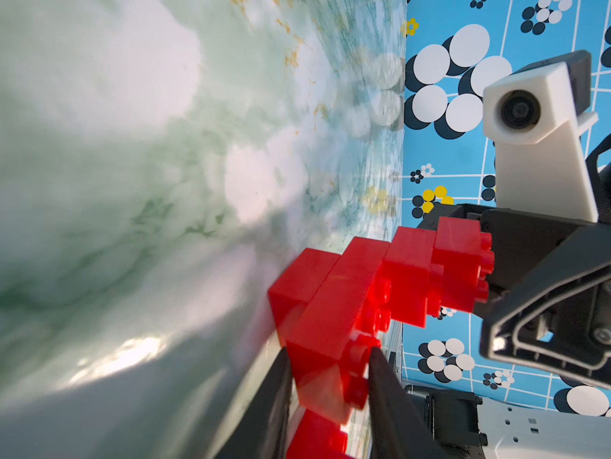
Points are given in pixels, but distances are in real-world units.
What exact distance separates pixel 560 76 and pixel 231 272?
0.546 ft

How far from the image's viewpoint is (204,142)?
0.240 ft

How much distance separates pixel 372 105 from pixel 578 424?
1.507ft

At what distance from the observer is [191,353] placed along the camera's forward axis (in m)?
0.076

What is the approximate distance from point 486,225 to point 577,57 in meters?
0.091

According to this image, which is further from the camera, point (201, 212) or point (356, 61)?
point (356, 61)

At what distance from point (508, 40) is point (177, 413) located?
0.739 m

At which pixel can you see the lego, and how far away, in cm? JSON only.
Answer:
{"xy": [343, 301], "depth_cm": 9.6}

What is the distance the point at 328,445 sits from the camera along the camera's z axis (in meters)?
0.128

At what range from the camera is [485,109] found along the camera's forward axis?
0.141 metres

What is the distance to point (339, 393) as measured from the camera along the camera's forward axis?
0.083 meters

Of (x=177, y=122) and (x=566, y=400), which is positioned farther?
(x=566, y=400)

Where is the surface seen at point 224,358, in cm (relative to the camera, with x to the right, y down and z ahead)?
(-2.6, 3.9, 8.8)

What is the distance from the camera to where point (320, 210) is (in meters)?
0.152

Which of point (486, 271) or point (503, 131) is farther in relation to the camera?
point (503, 131)

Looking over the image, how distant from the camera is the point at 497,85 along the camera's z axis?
131mm

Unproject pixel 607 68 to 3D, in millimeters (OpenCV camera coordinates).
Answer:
(580, -288, 429)

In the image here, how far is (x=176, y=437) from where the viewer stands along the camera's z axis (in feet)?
0.241
